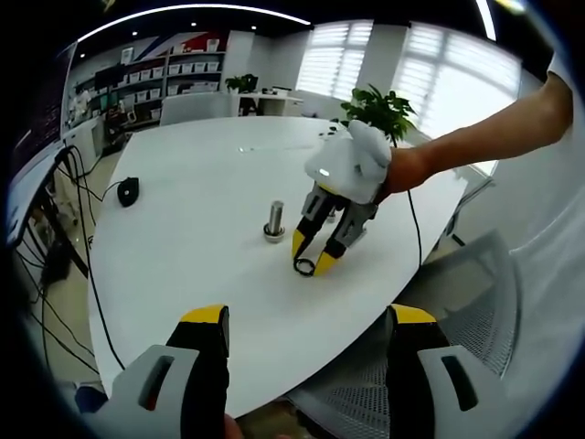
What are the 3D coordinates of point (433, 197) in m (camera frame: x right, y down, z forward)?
(0.558, -0.115, 0.675)

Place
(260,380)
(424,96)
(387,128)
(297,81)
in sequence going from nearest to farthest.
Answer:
(260,380), (387,128), (424,96), (297,81)

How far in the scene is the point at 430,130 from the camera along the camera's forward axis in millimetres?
2055

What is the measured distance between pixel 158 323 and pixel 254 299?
0.448 feet

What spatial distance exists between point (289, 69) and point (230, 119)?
3881 mm

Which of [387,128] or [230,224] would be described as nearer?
[230,224]

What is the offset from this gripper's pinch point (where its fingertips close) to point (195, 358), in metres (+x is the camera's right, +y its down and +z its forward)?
(-0.046, -0.006, -0.061)

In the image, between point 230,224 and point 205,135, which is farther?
point 205,135

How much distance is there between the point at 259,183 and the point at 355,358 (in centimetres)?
40.9

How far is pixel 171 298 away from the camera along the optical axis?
0.200 meters

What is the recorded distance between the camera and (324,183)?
0.588 ft

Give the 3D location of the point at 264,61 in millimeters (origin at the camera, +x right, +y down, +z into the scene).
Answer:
(-909, -3997, 3451)

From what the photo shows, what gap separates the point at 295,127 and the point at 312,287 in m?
0.970

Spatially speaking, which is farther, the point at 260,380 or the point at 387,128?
the point at 387,128

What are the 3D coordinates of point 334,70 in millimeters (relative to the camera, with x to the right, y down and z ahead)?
(633, -2983, 2858)

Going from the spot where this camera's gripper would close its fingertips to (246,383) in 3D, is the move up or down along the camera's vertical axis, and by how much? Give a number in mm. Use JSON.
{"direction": "down", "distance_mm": 113}

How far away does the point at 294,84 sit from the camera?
354.8 centimetres

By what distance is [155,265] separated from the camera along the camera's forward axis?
0.743ft

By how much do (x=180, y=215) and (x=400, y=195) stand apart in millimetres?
633

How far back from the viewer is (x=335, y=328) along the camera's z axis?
0.223 metres

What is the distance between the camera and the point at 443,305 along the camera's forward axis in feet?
1.014

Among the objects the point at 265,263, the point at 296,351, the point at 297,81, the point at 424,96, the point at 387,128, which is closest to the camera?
the point at 296,351

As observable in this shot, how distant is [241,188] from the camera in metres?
0.419

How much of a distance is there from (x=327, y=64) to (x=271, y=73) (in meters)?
1.667

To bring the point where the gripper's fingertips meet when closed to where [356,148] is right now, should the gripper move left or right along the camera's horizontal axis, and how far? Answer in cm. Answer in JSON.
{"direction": "right", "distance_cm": 4.6}

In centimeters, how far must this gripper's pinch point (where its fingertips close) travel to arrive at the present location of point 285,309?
13.1

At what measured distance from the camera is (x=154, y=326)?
0.163 metres
